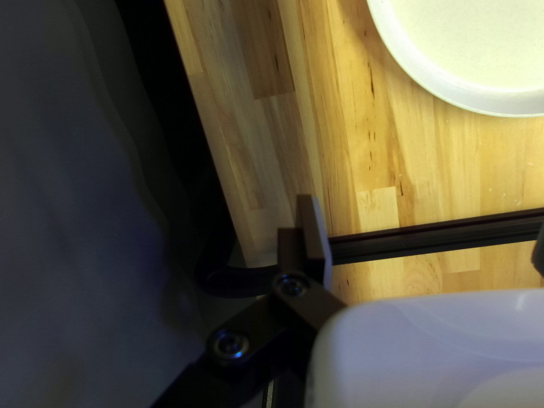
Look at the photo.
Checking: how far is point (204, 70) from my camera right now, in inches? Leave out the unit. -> 12.8
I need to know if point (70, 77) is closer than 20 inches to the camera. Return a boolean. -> true
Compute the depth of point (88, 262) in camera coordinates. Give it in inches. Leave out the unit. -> 13.3
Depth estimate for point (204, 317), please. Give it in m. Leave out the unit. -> 0.514
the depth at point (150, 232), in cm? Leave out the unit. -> 43.2
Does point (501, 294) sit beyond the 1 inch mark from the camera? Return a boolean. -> true
